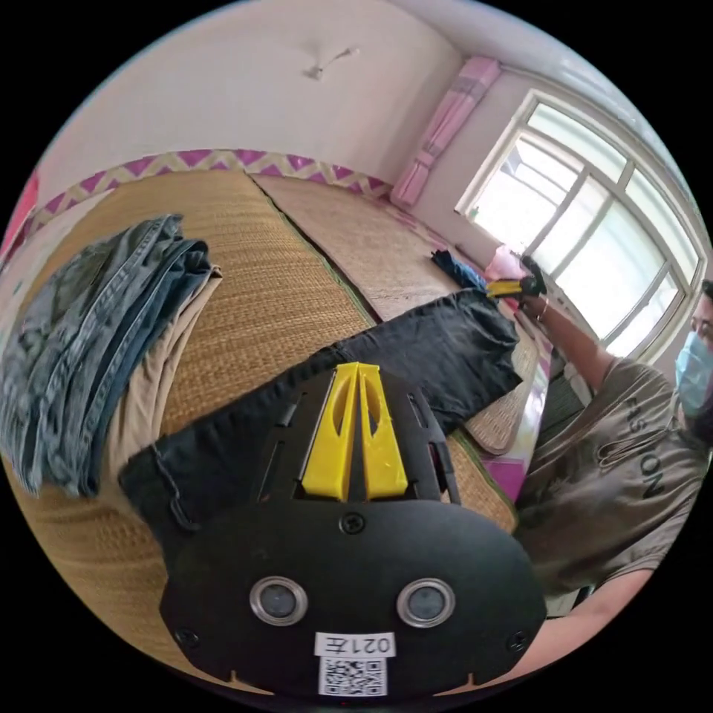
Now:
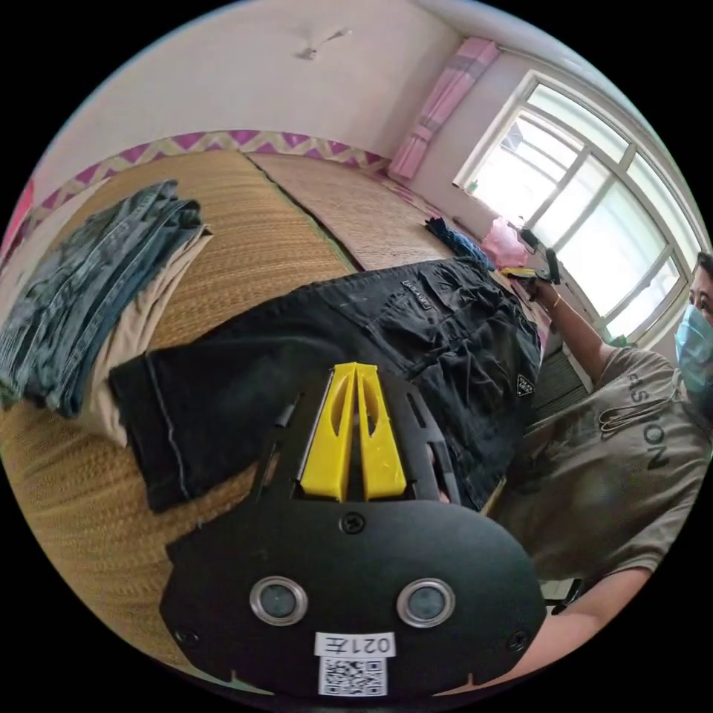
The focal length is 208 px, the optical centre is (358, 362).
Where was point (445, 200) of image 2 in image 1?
[447, 226]
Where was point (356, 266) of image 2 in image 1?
[373, 316]
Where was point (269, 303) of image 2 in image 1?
[293, 369]
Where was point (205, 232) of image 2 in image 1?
[213, 274]
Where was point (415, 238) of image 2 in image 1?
[424, 274]
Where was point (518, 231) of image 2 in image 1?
[520, 257]
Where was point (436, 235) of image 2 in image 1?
[442, 268]
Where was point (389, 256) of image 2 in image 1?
[403, 299]
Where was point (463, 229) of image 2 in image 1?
[466, 258]
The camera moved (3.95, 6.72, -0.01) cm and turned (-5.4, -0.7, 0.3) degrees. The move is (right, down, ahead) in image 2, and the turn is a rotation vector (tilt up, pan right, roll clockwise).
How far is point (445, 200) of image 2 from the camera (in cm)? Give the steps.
In image 1: (447, 226)
Lens distortion: too large to triangulate
Depth ≈ 145.1 cm
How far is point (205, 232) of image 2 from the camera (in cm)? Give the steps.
In image 1: (213, 274)
Lens distortion: too large to triangulate
Depth ≈ 29.0 cm
